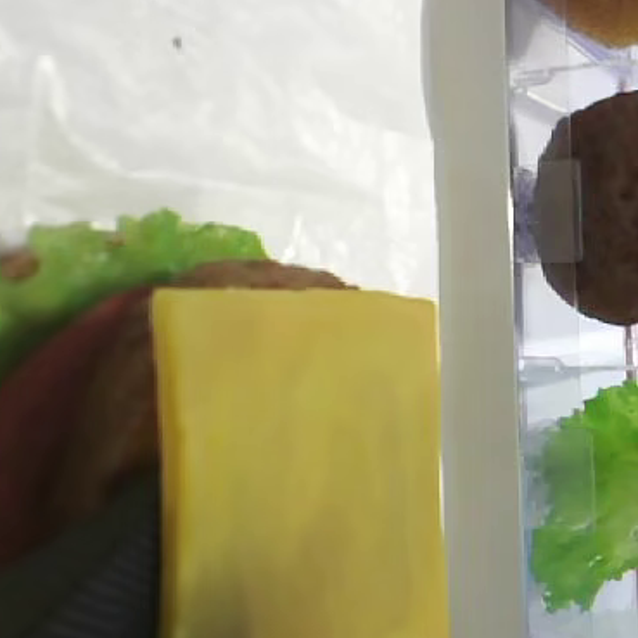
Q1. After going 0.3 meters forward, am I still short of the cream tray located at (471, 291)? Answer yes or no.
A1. no

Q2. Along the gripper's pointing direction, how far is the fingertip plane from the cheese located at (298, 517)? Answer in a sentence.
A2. To be level with the cheese located at (298, 517), the gripper must still advance 0.013 meters.

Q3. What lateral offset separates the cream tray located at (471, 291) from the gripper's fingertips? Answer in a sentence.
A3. To line the gripper up with the cream tray located at (471, 291), it needs to move 0.009 meters to the right.

